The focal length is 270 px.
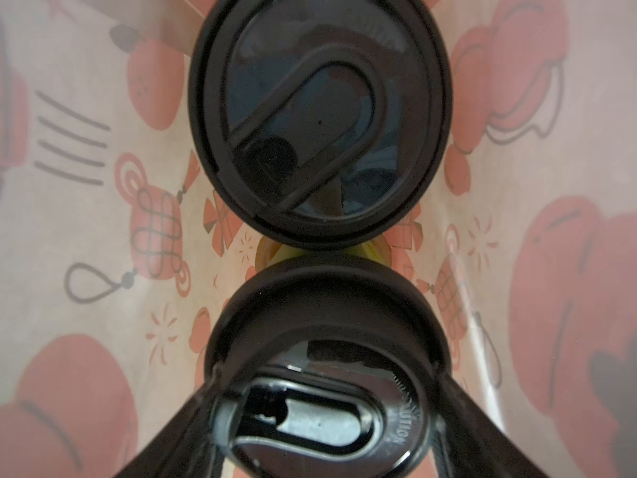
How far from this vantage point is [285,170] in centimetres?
8.4

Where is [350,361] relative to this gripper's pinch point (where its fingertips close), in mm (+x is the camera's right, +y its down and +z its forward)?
(6, -14, -20)

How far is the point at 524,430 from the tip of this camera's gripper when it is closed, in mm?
75

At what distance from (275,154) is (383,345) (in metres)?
0.061

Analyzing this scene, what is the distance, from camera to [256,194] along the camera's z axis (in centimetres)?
8.7

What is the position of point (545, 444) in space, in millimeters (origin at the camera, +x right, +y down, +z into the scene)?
(78, 66, 92)

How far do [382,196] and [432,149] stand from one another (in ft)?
0.069

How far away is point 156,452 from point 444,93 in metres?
0.115

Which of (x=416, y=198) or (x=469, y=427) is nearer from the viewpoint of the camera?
(x=469, y=427)

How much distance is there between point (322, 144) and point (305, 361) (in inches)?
2.33

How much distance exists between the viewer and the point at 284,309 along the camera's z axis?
0.079 metres

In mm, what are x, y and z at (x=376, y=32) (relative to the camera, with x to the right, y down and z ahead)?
(16, -54, 71)

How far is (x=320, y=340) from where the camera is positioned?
0.244 feet

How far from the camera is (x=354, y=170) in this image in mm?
84

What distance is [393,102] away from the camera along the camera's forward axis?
7.7 centimetres

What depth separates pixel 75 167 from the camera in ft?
0.272

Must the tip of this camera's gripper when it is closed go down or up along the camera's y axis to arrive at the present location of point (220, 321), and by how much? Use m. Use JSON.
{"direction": "up", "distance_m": 0.022}

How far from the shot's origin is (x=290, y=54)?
2.88 inches

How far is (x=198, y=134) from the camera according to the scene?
8.1 centimetres

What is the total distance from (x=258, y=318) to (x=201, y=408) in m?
0.026

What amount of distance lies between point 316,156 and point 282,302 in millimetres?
43

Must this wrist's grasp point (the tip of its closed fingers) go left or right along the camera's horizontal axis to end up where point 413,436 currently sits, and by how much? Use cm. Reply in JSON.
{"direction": "right", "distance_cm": 2.6}

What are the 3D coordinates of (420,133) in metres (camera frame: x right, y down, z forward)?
(0.031, -0.031, 0.080)
